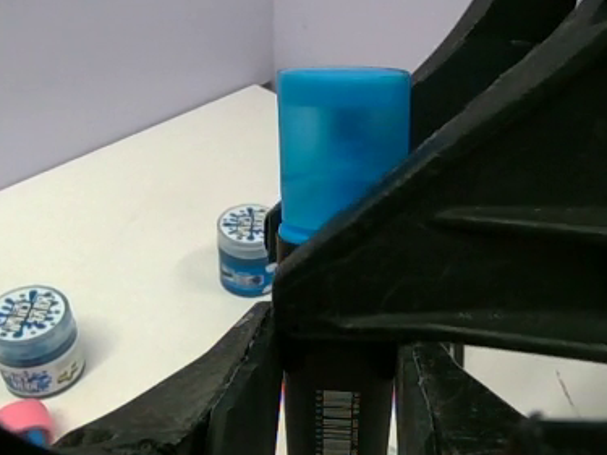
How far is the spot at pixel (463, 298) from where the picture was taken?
4.7 inches
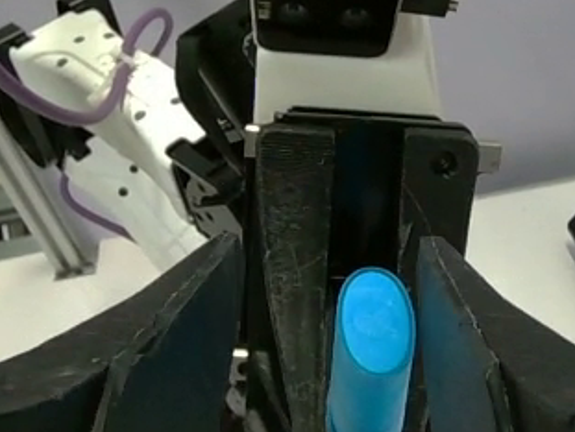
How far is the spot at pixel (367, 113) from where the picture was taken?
8.8 inches
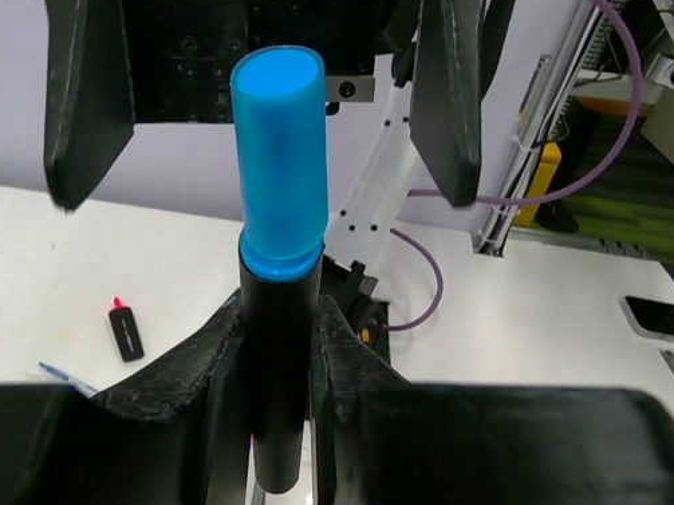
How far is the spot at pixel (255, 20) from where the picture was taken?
7.0 inches
